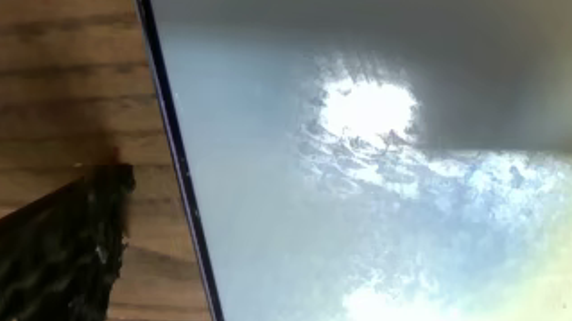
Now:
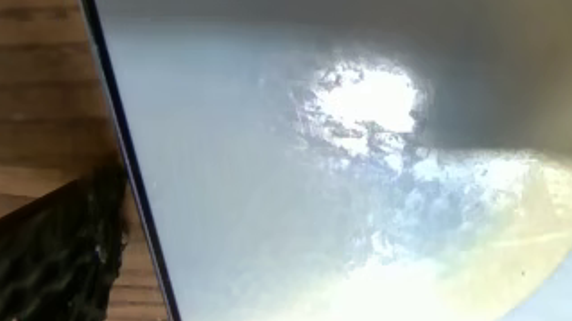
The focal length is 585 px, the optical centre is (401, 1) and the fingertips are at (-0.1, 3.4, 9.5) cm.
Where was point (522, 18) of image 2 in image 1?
[565, 67]
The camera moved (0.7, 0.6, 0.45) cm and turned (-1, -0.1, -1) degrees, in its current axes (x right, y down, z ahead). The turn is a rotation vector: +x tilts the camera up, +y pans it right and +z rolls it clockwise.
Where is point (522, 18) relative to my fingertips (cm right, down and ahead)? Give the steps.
In image 1: (565, 67)
Lens distortion: small
Corrected for the turn = (565, 67) rotated by (1, 0.1, 1) degrees = (565, 60)
Shift in x = 565 - 522 = 43 px
Pixels from centre = 565 - 401 = 164 px
Depth = (focal length * move right - pixels from centre * move ahead) / shift = (585 * 0.7 - 164 * 0.45) / 43 = (409.5 - 73.8) / 43 = 335.7 / 43 = 7.8 cm
Right of the camera = (x - centre x) * depth / focal length = (522 - 401) * 7.8 / 585 = 1.6 cm
Down from the camera = (y - centre y) * depth / focal length = (18 - 1) * 7.8 / 585 = 0.2 cm
From the fingertips = (right, down, depth) - fingertips = (1.6, 0.2, 7.8) - (-0.1, 3.4, 9.5) = (1.7, -3.2, -1.7) cm
Would closing now pinch that exact spot? no
